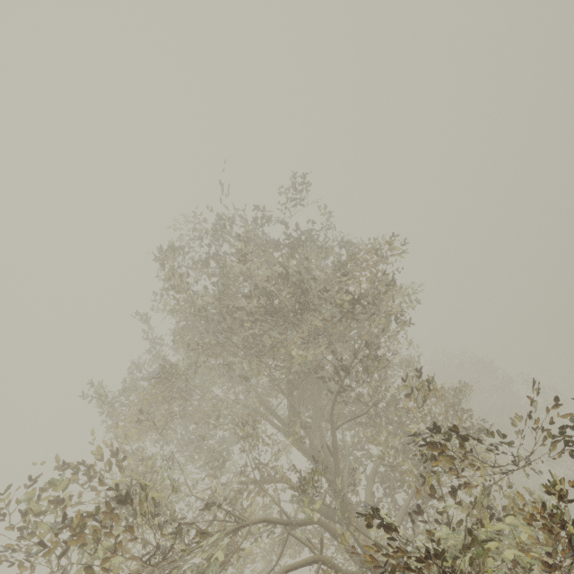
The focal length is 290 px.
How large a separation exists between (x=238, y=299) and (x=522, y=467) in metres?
6.71

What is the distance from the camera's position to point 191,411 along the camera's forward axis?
9062mm

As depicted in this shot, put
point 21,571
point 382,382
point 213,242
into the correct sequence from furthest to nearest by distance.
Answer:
point 213,242 > point 382,382 > point 21,571

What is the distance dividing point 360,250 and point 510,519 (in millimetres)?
6515

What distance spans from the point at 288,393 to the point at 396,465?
3.30 metres

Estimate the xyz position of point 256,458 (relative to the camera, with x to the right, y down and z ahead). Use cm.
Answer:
(-71, 396, 661)

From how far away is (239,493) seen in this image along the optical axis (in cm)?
623

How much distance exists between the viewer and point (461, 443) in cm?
390

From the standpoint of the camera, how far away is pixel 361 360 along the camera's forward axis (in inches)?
232

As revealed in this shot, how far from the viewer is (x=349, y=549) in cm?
567

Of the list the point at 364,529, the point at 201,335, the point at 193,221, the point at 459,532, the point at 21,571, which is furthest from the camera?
the point at 201,335

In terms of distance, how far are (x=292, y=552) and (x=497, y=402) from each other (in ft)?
87.1

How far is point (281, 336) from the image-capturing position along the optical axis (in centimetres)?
708

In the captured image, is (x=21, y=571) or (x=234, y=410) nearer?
(x=21, y=571)

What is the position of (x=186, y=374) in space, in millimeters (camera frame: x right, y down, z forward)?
(-2770, 2401, 7879)

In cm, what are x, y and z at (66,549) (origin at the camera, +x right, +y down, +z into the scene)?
(-247, 294, 322)

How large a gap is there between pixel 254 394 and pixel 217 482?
118 inches

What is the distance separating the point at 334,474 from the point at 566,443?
182 inches

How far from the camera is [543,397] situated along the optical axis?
27.6 metres

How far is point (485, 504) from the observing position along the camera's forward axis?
3238 mm

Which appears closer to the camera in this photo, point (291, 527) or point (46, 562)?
point (46, 562)

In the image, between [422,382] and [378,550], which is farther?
[422,382]

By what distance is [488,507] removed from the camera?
15.8 feet
